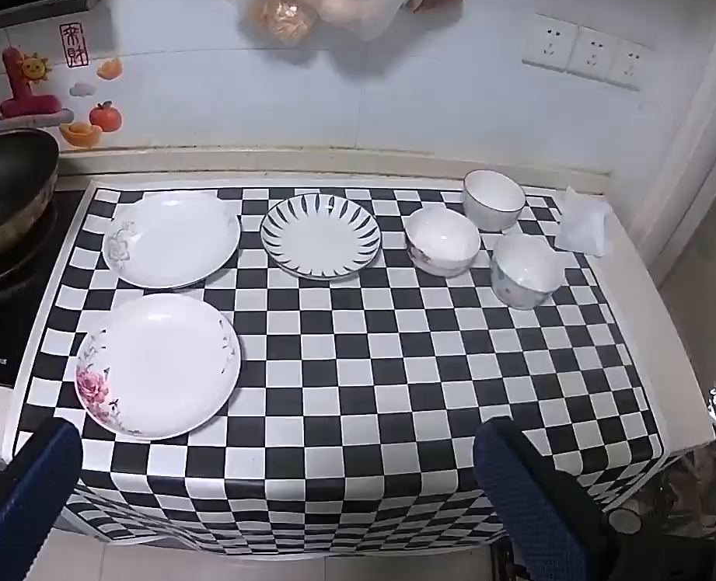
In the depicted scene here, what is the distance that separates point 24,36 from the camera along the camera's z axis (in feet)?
1.80

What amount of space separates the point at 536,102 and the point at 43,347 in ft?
2.87

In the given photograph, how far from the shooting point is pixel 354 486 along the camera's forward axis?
1.616 feet

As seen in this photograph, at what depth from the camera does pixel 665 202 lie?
0.77 m

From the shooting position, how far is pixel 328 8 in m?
0.54

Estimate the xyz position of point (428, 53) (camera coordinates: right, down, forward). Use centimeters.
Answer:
(12.3, -36.9, 68.2)

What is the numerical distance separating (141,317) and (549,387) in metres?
0.55

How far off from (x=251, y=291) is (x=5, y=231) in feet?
1.15

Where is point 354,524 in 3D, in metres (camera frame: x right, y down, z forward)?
(0.004, 0.305, 0.572)

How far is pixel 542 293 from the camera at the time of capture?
0.63 metres

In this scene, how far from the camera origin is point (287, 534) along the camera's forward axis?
59.9cm

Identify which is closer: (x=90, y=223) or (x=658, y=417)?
(x=658, y=417)

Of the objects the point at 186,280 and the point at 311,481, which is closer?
the point at 311,481

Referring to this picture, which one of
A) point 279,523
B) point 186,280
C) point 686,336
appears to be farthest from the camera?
point 686,336

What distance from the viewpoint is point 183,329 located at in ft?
1.89

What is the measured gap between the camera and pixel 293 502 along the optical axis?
0.49 m

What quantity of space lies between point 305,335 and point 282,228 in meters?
0.20

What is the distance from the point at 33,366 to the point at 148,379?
0.547 ft

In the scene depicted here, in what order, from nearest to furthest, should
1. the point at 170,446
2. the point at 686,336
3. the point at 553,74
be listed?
the point at 170,446 < the point at 553,74 < the point at 686,336

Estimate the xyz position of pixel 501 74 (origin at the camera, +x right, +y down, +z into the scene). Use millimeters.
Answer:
(252, -353, 716)

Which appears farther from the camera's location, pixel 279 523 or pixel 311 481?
pixel 279 523

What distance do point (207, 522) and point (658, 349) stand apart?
72.4 centimetres

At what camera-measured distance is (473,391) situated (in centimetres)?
58.6
